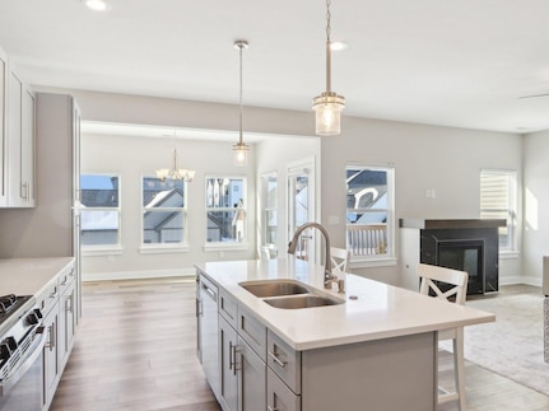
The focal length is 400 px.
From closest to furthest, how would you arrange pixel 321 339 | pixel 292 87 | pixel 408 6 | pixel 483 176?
1. pixel 321 339
2. pixel 408 6
3. pixel 292 87
4. pixel 483 176

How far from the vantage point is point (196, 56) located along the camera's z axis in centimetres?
350

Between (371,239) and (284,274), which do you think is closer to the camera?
(284,274)

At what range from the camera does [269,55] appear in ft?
11.5

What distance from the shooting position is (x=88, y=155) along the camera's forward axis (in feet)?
23.9

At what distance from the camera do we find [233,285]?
235 centimetres

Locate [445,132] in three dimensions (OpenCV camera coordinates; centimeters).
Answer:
(280, -118, 652)

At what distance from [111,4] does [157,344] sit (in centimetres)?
300

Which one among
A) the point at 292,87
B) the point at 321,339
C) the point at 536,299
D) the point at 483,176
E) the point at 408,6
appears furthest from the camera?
the point at 483,176

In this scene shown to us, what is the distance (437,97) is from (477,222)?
2233mm

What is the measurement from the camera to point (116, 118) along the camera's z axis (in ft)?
15.0

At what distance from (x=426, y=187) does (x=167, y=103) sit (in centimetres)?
414

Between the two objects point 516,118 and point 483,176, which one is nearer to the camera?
point 516,118

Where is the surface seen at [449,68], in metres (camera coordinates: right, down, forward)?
(1.67, -1.31, 3.82)

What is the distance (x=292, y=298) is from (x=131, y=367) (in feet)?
6.44

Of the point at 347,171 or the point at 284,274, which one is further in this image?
the point at 347,171

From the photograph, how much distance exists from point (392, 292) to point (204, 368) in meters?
1.60

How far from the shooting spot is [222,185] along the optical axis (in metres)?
8.34

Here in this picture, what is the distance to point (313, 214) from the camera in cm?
587

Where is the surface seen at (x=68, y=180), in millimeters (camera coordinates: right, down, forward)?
(-1911, -234, 3687)

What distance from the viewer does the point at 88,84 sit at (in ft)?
14.0

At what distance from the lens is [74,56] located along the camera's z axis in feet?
11.5

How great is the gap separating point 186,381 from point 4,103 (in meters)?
2.38
